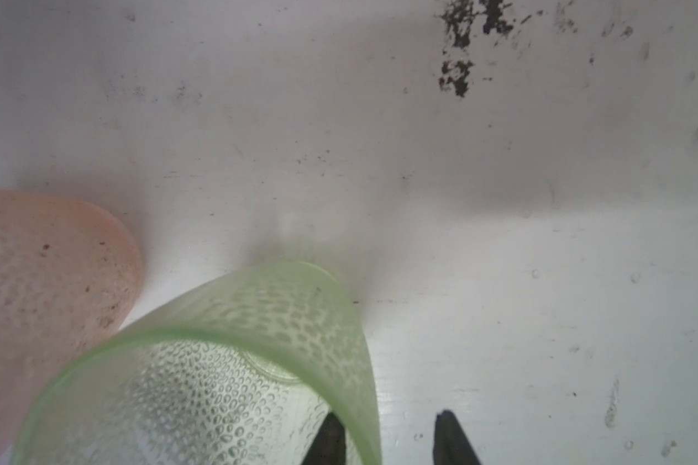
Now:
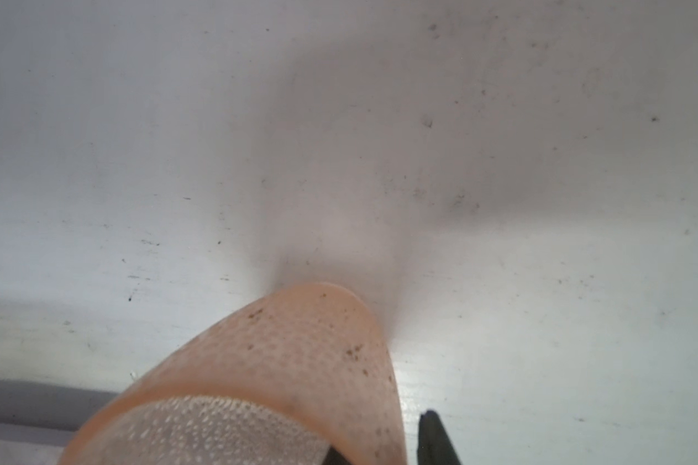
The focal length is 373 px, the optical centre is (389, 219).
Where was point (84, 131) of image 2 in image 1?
out of view
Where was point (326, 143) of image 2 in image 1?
[35, 53]
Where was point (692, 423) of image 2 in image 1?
[461, 285]
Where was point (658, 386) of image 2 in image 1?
[419, 252]
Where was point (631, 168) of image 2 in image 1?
[337, 34]
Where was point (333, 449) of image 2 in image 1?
on the gripper
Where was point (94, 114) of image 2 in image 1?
out of view
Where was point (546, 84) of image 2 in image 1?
out of view
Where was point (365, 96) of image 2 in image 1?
out of view
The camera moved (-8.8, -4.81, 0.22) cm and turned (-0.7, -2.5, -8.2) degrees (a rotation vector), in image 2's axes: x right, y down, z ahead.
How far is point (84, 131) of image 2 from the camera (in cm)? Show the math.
Same point in image 1: out of view, so can't triangulate
Depth ≈ 13.7 cm
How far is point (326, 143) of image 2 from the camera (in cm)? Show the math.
Same point in image 1: (35, 53)
Lens distortion: small, but non-square pixels can throw off triangulation
Depth ≈ 13.3 cm
